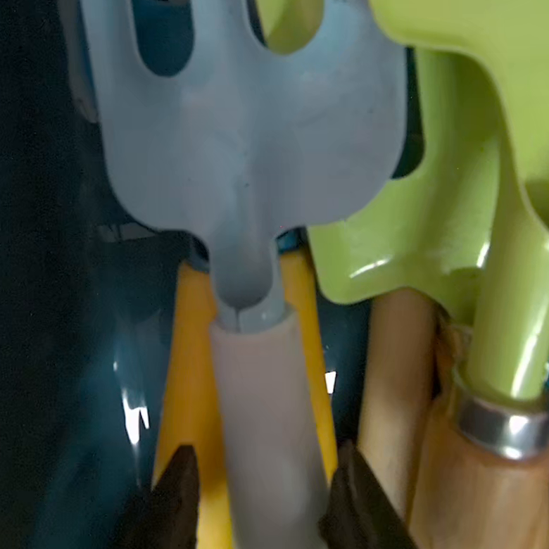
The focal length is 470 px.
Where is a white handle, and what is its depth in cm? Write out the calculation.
Position in the image: (276, 474)
Edge pixels: (228, 482), (324, 471)
Apparent size = √((324 - 228)² + (482 - 471)²) = 97 px
Actual size ≈ 1.8 cm
Distance from the camera = focal length × actual size / apparent size = 470 × 1.8 / 97 = 8.7 cm
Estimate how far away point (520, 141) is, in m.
0.080
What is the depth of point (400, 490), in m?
0.110
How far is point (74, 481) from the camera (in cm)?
11.6
